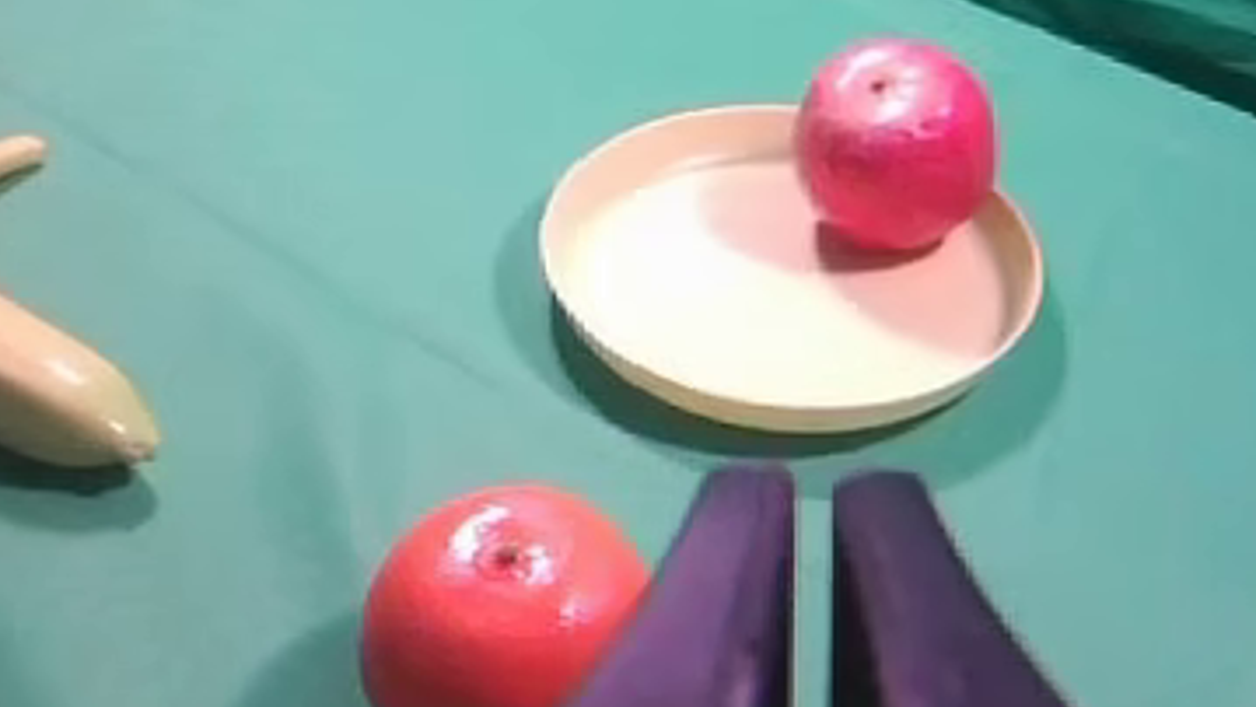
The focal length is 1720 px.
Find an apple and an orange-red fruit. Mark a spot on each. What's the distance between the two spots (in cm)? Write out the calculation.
Apple: at (897, 145), depth ≈ 64.3 cm
Orange-red fruit: at (498, 617), depth ≈ 42.8 cm
Difference in the image plane ≈ 15.8 cm
Depth difference = 64.3 - 42.8 = 21.5 cm
Total distance = sqrt(difference in the image plane^2 + depth difference^2) = sqrt(15.8^2 + 21.5^2) = 26.7 cm
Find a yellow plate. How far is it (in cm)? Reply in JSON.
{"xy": [732, 313], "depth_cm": 64.7}
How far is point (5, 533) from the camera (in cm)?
53.1
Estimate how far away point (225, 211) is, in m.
0.679
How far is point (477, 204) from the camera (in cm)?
69.5
